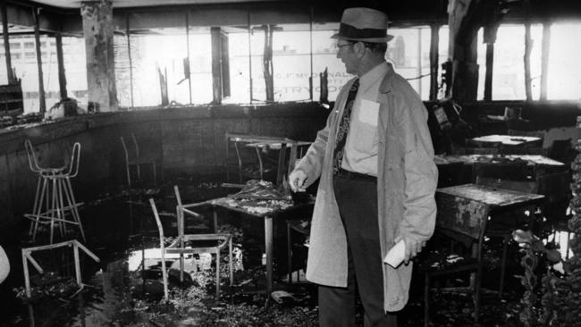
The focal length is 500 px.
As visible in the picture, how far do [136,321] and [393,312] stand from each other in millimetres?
2579

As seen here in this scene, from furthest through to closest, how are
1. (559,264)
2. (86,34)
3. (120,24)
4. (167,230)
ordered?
(120,24) → (86,34) → (167,230) → (559,264)

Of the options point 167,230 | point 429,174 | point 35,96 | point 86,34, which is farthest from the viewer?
point 35,96

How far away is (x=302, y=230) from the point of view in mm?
4855

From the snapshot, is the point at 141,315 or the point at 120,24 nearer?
the point at 141,315

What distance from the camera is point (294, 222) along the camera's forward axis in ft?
16.7

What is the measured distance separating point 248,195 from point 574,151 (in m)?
7.17

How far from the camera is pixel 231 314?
460 cm

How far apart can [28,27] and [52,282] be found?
34.6 feet

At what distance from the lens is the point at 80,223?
7.37 m

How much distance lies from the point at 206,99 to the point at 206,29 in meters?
2.30

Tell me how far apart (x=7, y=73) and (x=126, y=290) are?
8969 millimetres

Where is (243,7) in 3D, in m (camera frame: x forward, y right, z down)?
(13.92, -1.30, -4.32)

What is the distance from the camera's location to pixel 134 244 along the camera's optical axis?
6844mm

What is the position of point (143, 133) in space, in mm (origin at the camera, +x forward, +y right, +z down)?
(12266, -3584, -730)

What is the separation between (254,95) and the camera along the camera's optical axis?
57.6 ft

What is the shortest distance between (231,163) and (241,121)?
1.35 metres

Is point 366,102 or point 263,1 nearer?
point 366,102

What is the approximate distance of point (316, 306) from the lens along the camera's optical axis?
4.77 metres

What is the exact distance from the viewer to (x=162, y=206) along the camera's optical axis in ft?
30.0

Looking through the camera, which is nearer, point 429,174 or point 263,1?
point 429,174

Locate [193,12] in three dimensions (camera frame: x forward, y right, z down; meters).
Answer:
(14.06, -2.71, -4.21)

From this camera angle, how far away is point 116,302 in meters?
4.91
